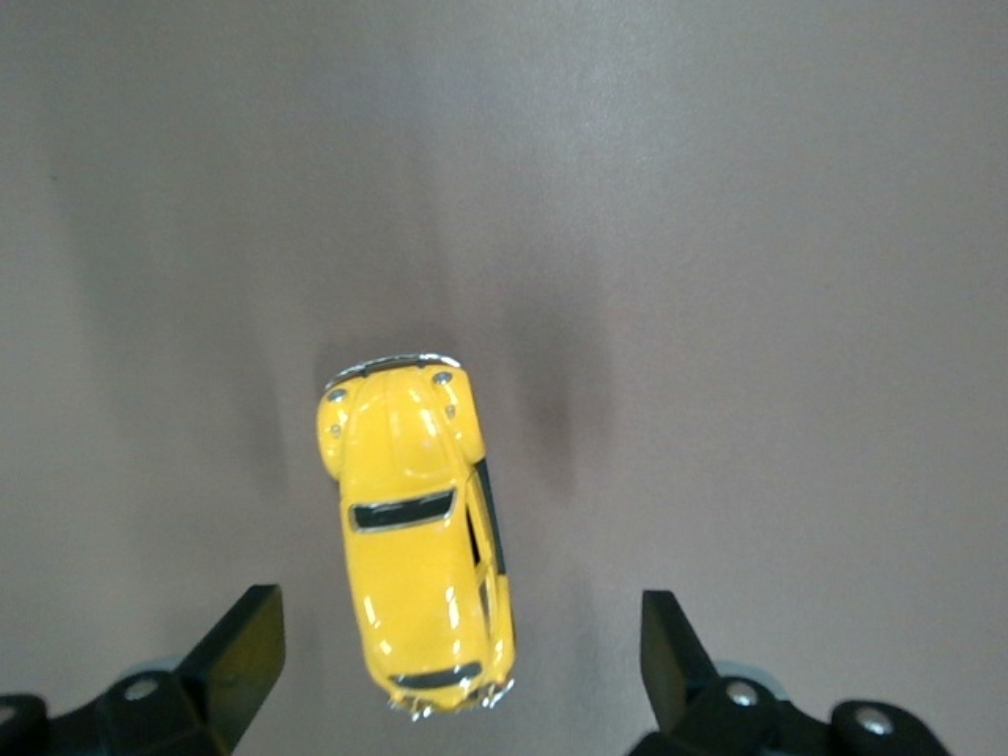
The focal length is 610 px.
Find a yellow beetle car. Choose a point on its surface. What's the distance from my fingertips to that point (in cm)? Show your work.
Where the fingertips would meet: pixel (467, 602), depth ~ 16.4 cm
Yellow beetle car: pixel (400, 440), depth ~ 16.5 cm
Ahead = object depth - fingertip depth = 16.5 - 16.4 = 0.1 cm
Right of the fingertips ~ -1.8 cm
Down from the fingertips ~ -4.4 cm
Total distance = sqrt(ahead**2 + right**2 + down**2) = sqrt(0.1**2 + (-1.8)**2 + (-4.4)**2) = 4.8 cm
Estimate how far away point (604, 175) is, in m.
0.19
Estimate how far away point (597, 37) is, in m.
0.19
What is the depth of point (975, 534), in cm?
20.1
